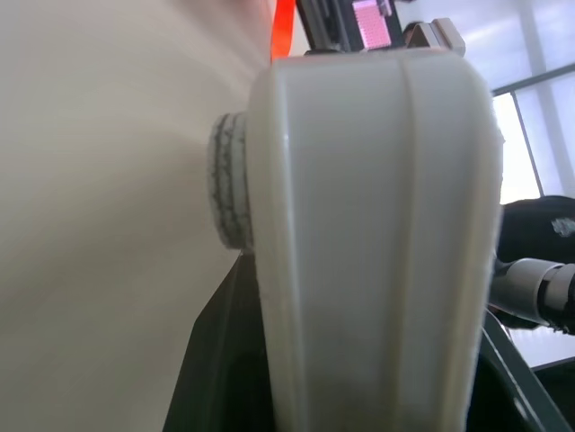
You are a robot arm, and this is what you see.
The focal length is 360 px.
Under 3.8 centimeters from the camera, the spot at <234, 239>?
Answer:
no
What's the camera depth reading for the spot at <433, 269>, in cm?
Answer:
5.7 centimeters.
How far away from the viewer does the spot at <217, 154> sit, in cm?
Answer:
Close to 6.0 centimeters.
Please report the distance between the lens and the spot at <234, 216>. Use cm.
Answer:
6.1 centimeters, roughly.
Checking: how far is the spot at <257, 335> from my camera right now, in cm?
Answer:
It's about 6.2 centimeters away.
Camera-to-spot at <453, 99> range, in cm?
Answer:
Roughly 5.3 centimeters.
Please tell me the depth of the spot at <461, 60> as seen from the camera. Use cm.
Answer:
About 5.8 centimeters.
